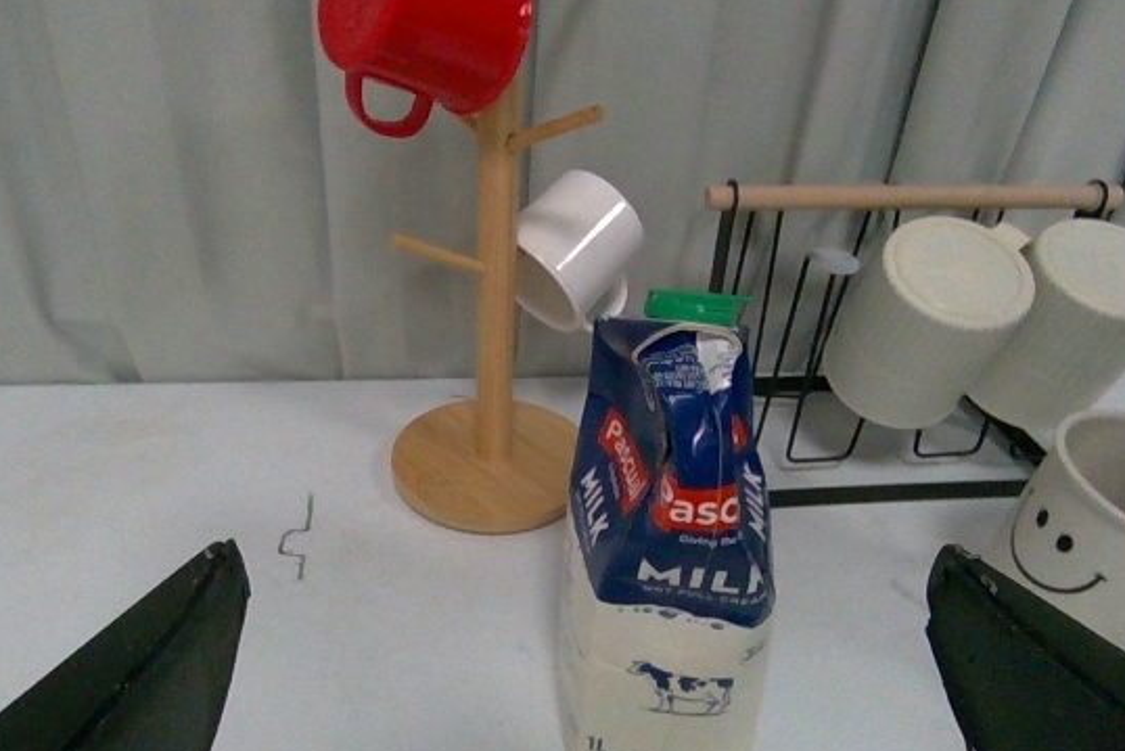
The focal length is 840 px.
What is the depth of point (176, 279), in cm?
53.8
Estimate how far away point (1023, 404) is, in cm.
46.6
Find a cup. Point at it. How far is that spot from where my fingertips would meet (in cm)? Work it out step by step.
Where the fingertips would meet: at (568, 551), depth ≈ 10.2 cm
Cup: at (423, 7), depth ≈ 32.7 cm
Forward = object depth - fingertip depth = 32.7 - 10.2 = 22.5 cm
Right of the fingertips ≈ -3.7 cm
Down from the fingertips ≈ -16.6 cm
Straight-line distance = sqrt(forward^2 + right^2 + down^2) = sqrt(22.5^2 + (-3.7)^2 + (-16.6)^2) = 28.2 cm
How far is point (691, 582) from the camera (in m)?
0.271
